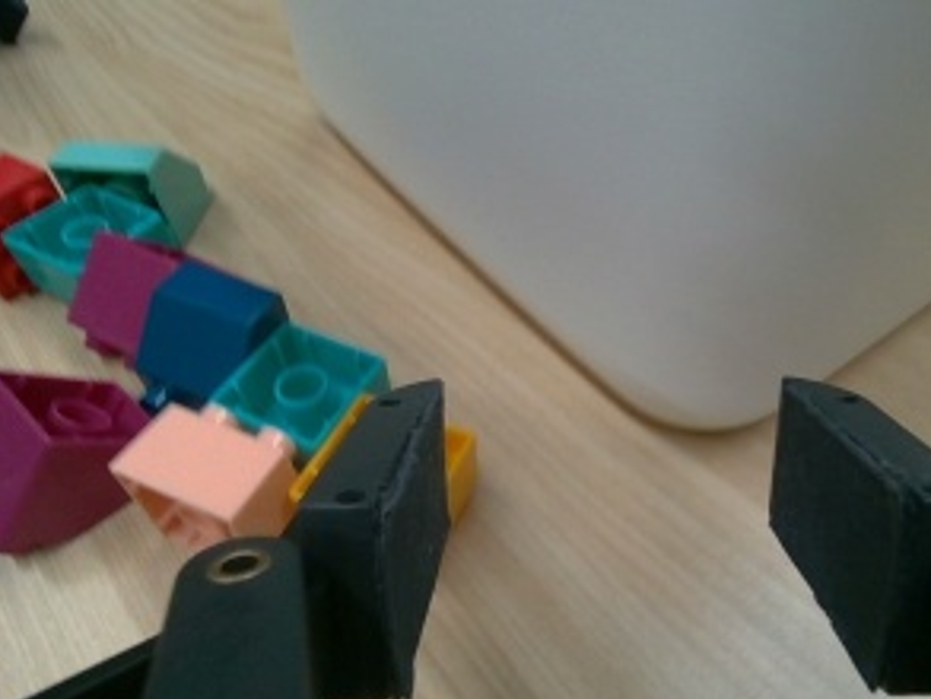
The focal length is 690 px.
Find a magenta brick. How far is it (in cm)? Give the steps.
Position in the image: (42, 430)
Opposite edges: (34, 548), (50, 380)
Size in pixels = √((50 - 34)² + (548 - 380)²) = 169 px
Physical size ≈ 4.1 cm
Distance from the camera = focal length · physical size / size in pixels = 690 · 4.1 / 169 = 16.7 cm
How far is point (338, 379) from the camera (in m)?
0.183
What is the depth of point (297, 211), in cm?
25.3
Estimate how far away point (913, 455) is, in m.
0.076
